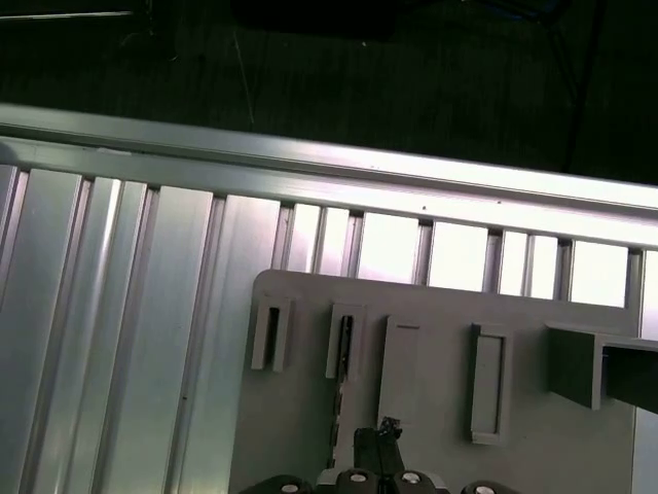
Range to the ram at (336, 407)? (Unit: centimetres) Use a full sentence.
In this image, the depth of the ram at (336, 407) is roughly 20.5 cm.
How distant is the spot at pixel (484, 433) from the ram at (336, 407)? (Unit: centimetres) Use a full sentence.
Going straight from the ram at (336, 407) to the spot at pixel (484, 433) covers 7.6 cm.
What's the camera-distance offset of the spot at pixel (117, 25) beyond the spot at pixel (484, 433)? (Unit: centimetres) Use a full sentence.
Taking the spot at pixel (484, 433) as the reference, the spot at pixel (117, 25) is farther away by 91.6 cm.
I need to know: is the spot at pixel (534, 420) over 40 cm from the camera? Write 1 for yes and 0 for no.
0
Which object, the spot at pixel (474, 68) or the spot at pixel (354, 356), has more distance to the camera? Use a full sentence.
Measured from the camera, the farther of the spot at pixel (474, 68) and the spot at pixel (354, 356) is the spot at pixel (474, 68).
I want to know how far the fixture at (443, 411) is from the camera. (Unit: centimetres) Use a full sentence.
The image puts the fixture at (443, 411) at a depth of 21.5 cm.
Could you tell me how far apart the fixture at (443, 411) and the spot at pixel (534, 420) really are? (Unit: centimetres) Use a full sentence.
A straight line from the fixture at (443, 411) to the spot at pixel (534, 420) would be 4.8 cm long.
